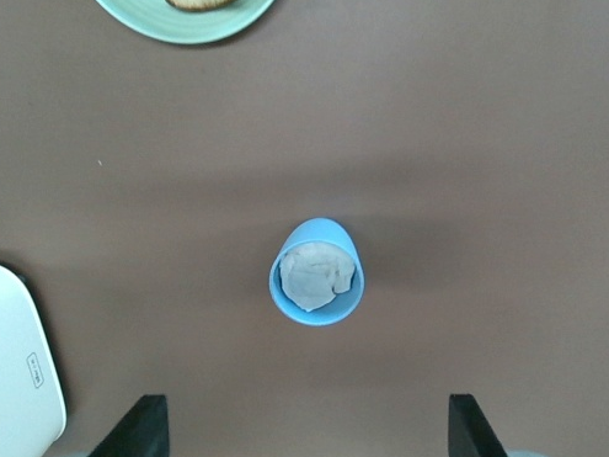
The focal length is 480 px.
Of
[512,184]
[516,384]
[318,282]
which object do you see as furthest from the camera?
[516,384]

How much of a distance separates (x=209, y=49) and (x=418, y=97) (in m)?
0.201

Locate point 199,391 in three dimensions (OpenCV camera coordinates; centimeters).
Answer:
(-12.1, 18.9, 56.7)

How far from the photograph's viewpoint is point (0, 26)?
0.452 metres

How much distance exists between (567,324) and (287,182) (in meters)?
0.349

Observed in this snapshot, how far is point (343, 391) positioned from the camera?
1.825 feet

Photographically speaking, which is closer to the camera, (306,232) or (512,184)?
(306,232)

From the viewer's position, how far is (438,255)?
19.55 inches

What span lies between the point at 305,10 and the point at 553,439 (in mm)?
563

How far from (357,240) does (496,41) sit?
0.766 feet

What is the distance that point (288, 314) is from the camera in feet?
1.358

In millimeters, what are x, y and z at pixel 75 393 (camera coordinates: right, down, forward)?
(-267, 193, 578)

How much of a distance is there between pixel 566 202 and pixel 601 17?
17.6 cm

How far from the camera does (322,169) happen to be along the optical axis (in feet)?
1.560

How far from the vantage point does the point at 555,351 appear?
1.719ft

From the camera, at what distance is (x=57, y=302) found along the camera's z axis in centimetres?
54.0

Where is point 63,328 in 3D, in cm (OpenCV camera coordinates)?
(-26.7, 11.1, 55.0)

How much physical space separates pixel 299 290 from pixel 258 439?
26.0 cm

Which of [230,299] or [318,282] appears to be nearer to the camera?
[318,282]

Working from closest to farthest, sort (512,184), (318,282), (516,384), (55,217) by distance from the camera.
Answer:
(318,282)
(512,184)
(55,217)
(516,384)

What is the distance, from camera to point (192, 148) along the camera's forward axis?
1.564 ft

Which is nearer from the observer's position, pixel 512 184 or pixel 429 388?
pixel 512 184

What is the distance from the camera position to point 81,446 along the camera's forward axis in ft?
1.976
